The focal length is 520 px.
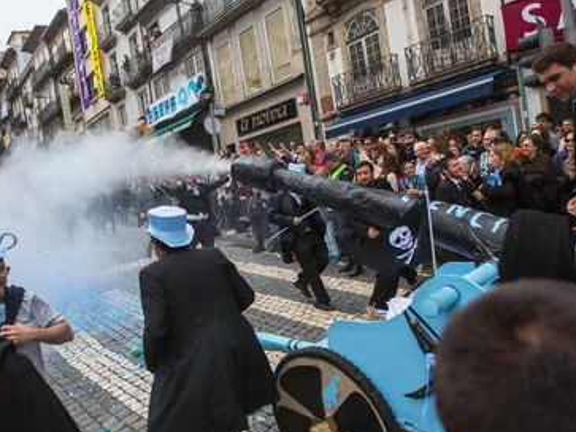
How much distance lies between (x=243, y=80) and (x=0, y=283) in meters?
19.7

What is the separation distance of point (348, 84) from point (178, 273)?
1523 centimetres

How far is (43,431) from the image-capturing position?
1672mm

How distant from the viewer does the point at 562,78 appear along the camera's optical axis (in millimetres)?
2821

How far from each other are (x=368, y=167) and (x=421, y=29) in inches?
413

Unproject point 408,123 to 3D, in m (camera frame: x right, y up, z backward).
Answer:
(3.47, 2.70, -15.96)

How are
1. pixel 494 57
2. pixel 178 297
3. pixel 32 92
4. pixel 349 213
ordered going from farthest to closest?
pixel 32 92
pixel 494 57
pixel 349 213
pixel 178 297

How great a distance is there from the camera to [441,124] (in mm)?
15135

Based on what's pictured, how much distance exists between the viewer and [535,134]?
7.17 m

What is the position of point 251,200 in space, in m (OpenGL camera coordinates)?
(-0.83, 0.33, -11.65)

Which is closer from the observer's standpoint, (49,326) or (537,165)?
(49,326)

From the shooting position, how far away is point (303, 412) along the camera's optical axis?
111 inches

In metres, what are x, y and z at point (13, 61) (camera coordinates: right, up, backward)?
(-27.38, 15.44, -50.40)

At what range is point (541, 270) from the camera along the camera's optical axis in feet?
6.84

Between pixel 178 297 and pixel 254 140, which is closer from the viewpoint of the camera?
pixel 178 297

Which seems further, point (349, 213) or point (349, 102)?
point (349, 102)

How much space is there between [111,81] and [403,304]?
31.3m

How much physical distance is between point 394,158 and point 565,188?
87.2 inches

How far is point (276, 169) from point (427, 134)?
40.1 feet

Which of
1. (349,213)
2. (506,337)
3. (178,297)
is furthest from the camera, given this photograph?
(349,213)

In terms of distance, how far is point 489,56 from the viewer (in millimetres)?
13649

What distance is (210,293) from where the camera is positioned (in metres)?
2.72

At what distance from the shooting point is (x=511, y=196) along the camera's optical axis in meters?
5.74
